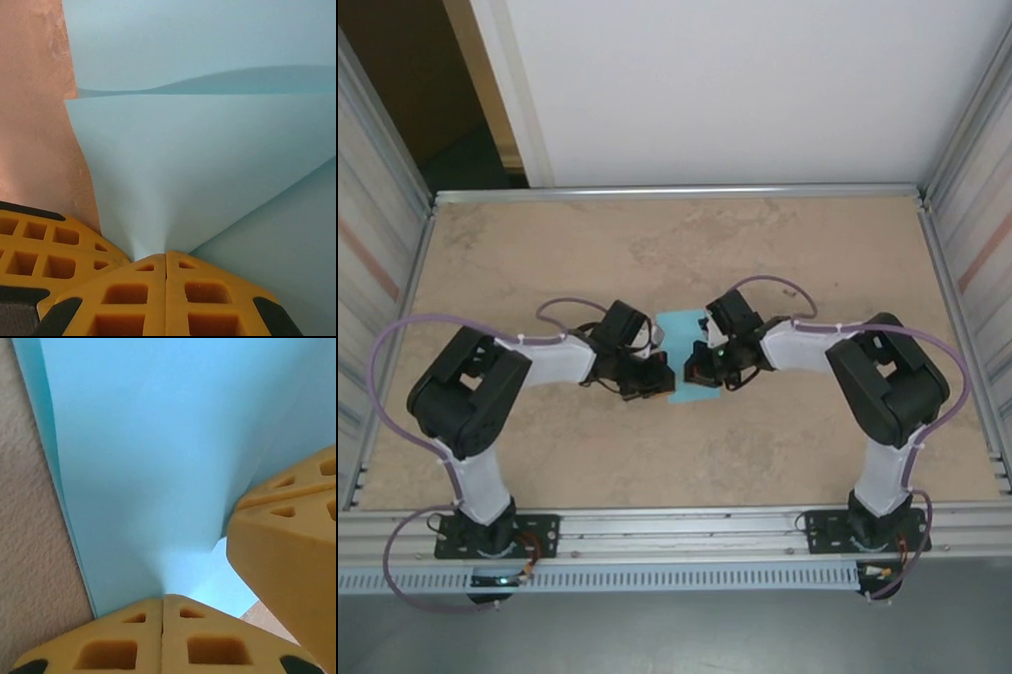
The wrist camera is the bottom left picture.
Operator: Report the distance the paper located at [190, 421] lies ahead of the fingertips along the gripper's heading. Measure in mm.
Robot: roughly 9 millimetres
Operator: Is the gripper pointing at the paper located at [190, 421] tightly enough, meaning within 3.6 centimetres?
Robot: no
